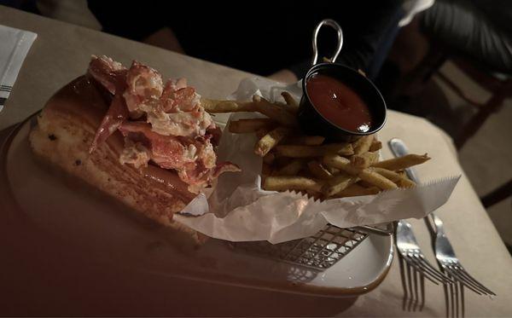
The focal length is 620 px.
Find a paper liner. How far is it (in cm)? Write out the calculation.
Pixel: (293, 207)
Edge pixels: (193, 199), (441, 205)
Size in pixels = sqrt((441 - 193)**2 + (205 - 199)**2) = 248 px
Actual size ~ 15.4 cm
Depth = focal length * actual size / size in pixels = 620 * 15.4 / 248 = 38.5 cm
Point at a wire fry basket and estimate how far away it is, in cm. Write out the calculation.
Pixel: (314, 245)
Edge pixels: (234, 249), (392, 232)
Size in pixels = sqrt((392 - 234)**2 + (249 - 232)**2) = 159 px
Actual size ~ 10.7 cm
Depth = focal length * actual size / size in pixels = 620 * 10.7 / 159 = 41.7 cm
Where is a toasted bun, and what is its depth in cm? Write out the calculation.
Pixel: (104, 164)
Edge pixels: (46, 106), (203, 239)
Size in pixels = sqrt((203 - 46)**2 + (239 - 106)**2) = 206 px
Actual size ~ 13.0 cm
Depth = focal length * actual size / size in pixels = 620 * 13.0 / 206 = 39.1 cm
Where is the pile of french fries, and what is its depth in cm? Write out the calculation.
Pixel: (314, 153)
Edge pixels: (201, 101), (413, 186)
Size in pixels = sqrt((413 - 201)**2 + (186 - 101)**2) = 228 px
Actual size ~ 15.2 cm
Depth = focal length * actual size / size in pixels = 620 * 15.2 / 228 = 41.3 cm
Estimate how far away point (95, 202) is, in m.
0.402
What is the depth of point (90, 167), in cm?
40.1
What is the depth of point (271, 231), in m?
0.384
